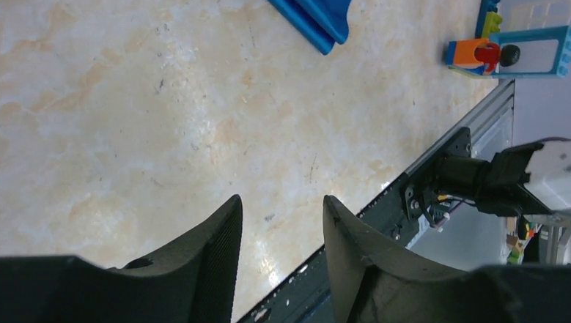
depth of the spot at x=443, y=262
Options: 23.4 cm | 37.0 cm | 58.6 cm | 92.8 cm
58.6 cm
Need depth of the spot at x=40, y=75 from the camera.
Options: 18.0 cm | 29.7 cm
18.0 cm
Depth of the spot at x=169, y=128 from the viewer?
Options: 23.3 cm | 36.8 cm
23.3 cm
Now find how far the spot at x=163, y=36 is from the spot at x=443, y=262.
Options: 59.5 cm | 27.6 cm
59.5 cm
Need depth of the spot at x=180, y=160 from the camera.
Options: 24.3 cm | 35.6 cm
24.3 cm
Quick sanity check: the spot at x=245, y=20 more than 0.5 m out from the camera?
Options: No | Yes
No
